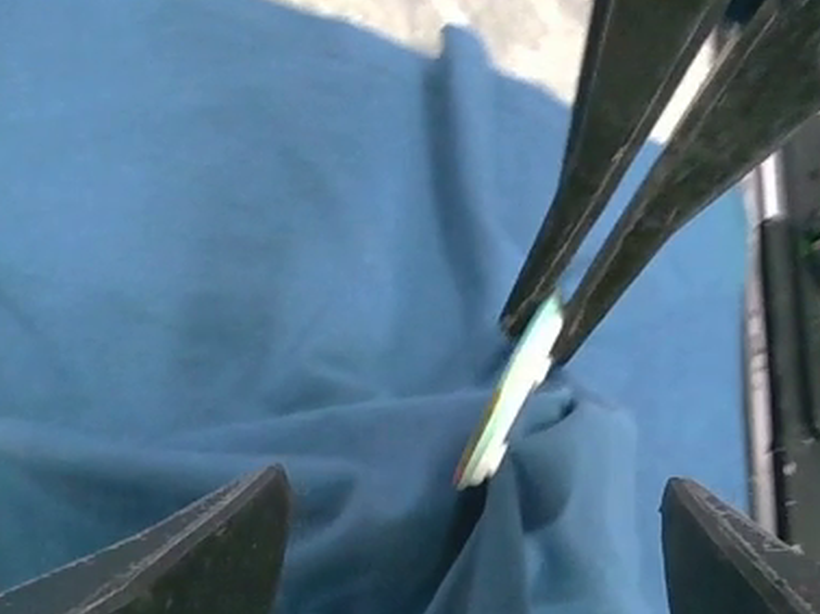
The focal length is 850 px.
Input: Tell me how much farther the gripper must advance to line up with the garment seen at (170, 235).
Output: 13.5cm.
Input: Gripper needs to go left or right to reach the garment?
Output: Left.
